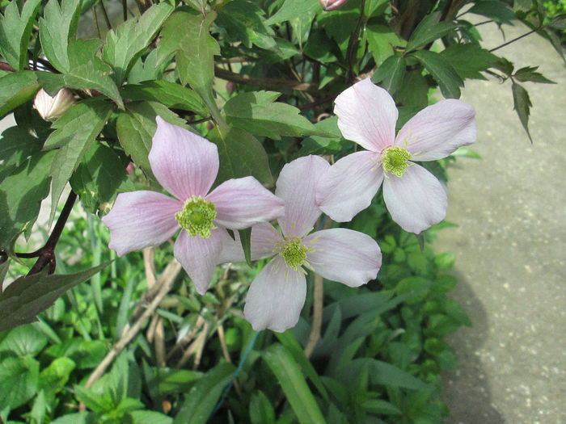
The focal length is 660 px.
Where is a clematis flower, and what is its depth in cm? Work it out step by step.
Pixel: (187, 205)
Edges: (102, 220), (280, 199)
Size in the image = sqrt((280 - 102)^2 + (220 - 199)^2) = 179 px
Actual size: about 5.9 cm
Distance = focal length * actual size / size in the image = 660 * 5.9 / 179 = 21.8 cm
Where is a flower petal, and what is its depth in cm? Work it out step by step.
Pixel: (438, 130)
Edges: (396, 144), (475, 114)
Size in the image = sqrt((475 - 396)^2 + (144 - 114)^2) = 85 px
Actual size: about 3.2 cm
Distance = focal length * actual size / size in the image = 660 * 3.2 / 85 = 24.8 cm
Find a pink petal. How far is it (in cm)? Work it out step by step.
Pixel: (183, 161)
Edges: (155, 118), (206, 192)
Size in the image = sqrt((206 - 155)^2 + (192 - 118)^2) = 90 px
Actual size: about 2.9 cm
Distance = focal length * actual size / size in the image = 660 * 2.9 / 90 = 21.3 cm
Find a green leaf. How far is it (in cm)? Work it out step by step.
Pixel: (74, 141)
Edges: (50, 220), (94, 98)
Size in the image = sqrt((94 - 50)^2 + (220 - 98)^2) = 130 px
Actual size: about 4.4 cm
Distance = focal length * actual size / size in the image = 660 * 4.4 / 130 = 22.3 cm
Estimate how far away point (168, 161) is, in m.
0.216
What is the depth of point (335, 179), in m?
0.241
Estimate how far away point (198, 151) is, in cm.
21.5
